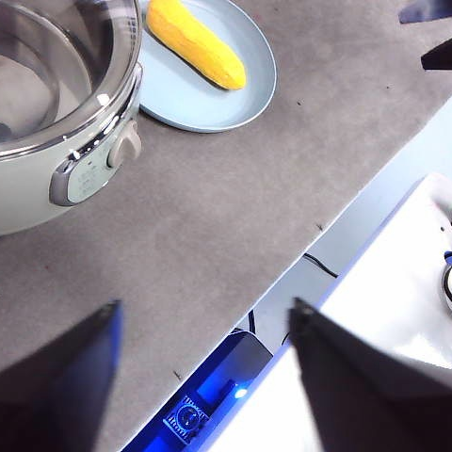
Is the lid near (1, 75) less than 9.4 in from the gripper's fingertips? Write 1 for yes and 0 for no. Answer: 0
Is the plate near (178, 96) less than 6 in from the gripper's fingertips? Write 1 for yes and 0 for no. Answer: 0
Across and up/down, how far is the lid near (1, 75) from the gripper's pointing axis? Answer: 7.0 in to the left; 2.5 in up
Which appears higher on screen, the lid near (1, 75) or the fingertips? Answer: the lid near (1, 75)
